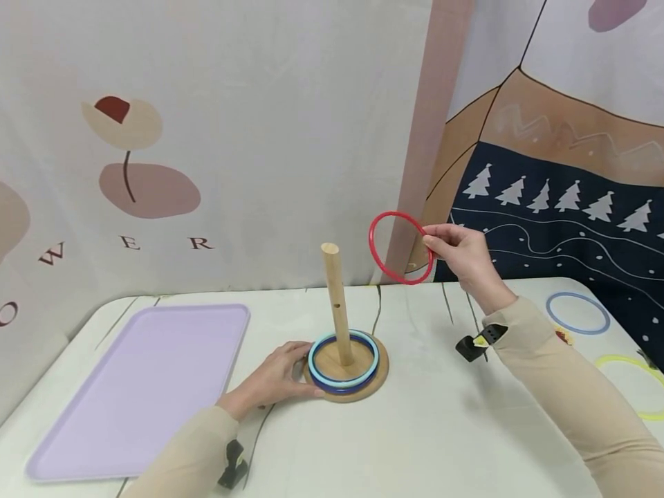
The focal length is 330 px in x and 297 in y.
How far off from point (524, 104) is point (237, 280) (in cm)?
61.2

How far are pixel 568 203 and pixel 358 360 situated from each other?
0.49 m

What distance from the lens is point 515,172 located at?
1.724 feet

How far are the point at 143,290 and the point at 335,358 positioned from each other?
1.391ft

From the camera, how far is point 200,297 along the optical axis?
27.78 inches

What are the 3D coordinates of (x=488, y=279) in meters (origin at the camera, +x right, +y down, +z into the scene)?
(0.183, 0.039, 0.361)

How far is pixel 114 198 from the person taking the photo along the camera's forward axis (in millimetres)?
569

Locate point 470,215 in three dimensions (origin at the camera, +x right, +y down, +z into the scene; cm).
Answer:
(26.8, -7.3, 59.8)

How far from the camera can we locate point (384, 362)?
527 mm

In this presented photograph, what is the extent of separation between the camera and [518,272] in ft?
2.23

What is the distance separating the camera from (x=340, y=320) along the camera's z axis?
45.0 centimetres

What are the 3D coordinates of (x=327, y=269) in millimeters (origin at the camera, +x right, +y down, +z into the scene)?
(-4, 27, 382)

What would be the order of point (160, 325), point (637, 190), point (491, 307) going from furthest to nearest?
point (160, 325), point (637, 190), point (491, 307)

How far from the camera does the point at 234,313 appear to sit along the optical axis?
0.65m

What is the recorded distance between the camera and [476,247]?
39.0 centimetres

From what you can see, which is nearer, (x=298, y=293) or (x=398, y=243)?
(x=398, y=243)

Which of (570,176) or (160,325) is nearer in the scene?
(570,176)

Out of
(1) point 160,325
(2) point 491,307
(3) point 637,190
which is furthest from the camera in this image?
(1) point 160,325

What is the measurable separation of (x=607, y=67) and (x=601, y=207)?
25.2 centimetres

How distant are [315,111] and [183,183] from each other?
24.7 centimetres

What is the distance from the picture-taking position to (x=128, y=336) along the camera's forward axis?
2.026ft

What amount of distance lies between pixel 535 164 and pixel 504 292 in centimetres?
30.5
